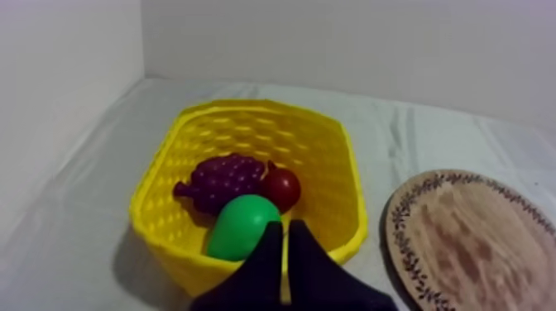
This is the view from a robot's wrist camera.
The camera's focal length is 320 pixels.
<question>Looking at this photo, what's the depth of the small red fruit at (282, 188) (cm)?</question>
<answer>37</answer>
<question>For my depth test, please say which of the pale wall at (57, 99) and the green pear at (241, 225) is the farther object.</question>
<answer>pale wall</answer>
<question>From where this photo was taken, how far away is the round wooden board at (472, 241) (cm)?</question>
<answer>37</answer>
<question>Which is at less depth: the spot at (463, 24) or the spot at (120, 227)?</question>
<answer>spot at (120, 227)</answer>
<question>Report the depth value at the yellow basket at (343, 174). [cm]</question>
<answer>33</answer>
